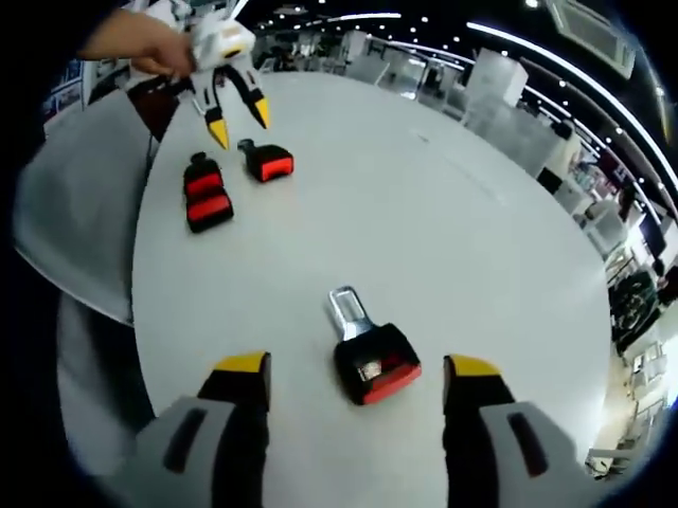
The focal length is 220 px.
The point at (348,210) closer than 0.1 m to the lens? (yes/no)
No
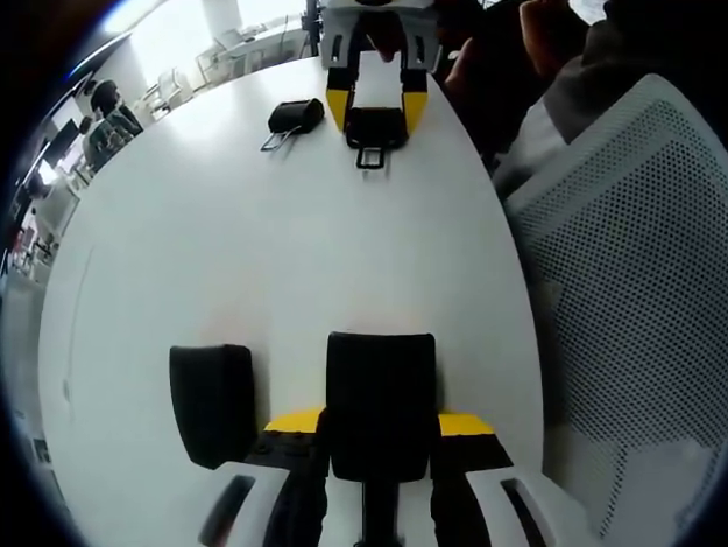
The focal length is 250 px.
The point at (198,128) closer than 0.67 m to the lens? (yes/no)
Yes
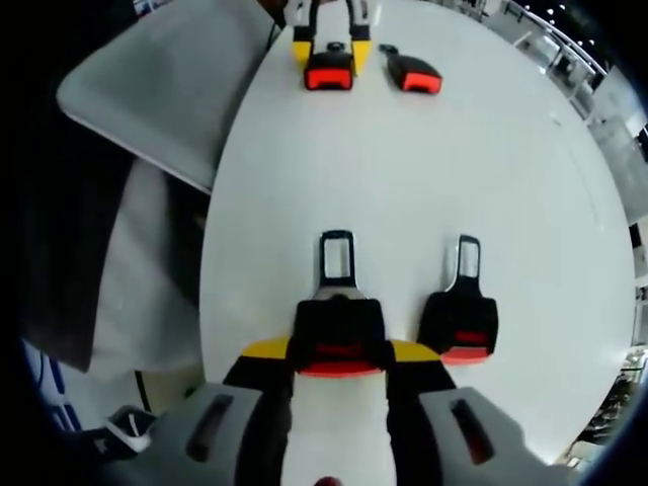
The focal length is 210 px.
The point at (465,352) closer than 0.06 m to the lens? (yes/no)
No
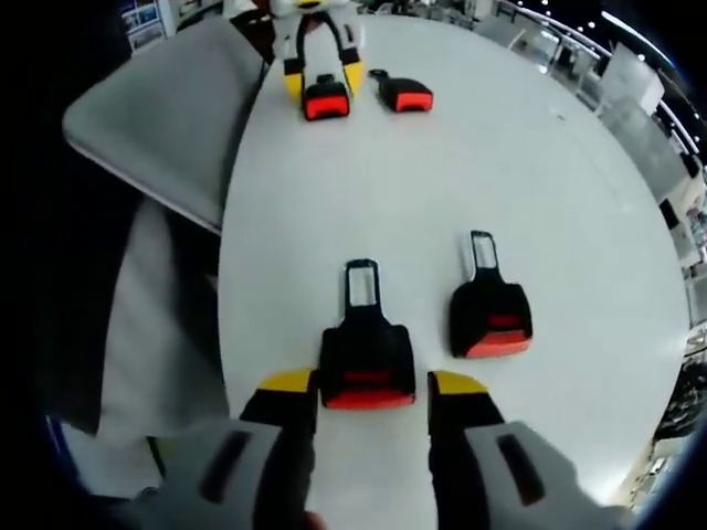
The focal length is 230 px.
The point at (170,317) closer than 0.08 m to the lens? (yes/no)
No
